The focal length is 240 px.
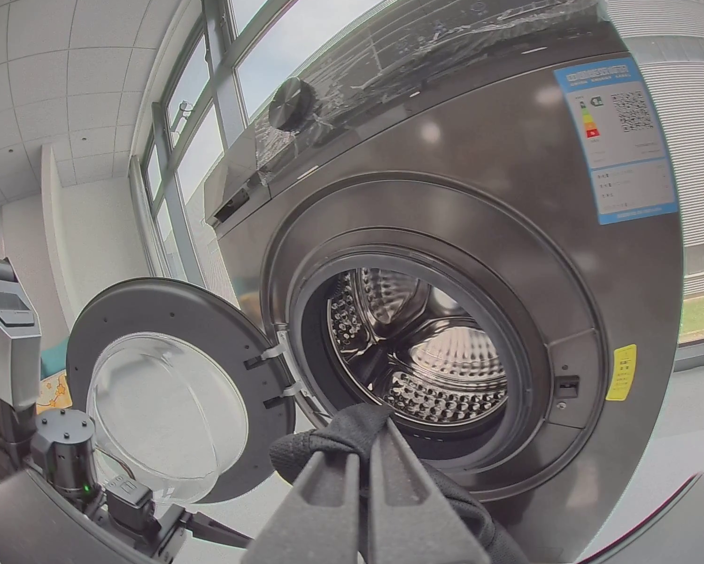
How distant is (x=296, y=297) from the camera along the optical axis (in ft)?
1.079

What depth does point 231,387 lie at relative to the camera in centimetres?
35.6

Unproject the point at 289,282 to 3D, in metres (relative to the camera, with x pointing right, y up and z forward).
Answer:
(-0.089, -0.001, 0.339)

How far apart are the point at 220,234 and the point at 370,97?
1.154 feet

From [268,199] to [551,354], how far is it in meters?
0.348

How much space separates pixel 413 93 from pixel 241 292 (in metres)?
0.399

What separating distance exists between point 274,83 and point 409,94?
141.0 centimetres

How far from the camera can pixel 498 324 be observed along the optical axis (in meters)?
0.185

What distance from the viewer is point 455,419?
348 mm

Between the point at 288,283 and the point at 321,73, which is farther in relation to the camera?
the point at 288,283

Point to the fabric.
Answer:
[305,447]

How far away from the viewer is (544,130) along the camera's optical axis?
119mm

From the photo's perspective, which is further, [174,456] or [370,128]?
[174,456]

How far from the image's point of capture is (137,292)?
0.308m

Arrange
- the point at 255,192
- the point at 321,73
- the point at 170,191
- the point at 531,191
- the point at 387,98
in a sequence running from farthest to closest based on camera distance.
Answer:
1. the point at 170,191
2. the point at 255,192
3. the point at 321,73
4. the point at 387,98
5. the point at 531,191

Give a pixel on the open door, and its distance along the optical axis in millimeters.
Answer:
[168, 393], 326 millimeters

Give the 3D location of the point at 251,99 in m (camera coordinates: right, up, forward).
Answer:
(-0.620, 1.111, 1.220)

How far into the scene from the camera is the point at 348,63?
179 mm

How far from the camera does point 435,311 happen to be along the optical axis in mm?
530
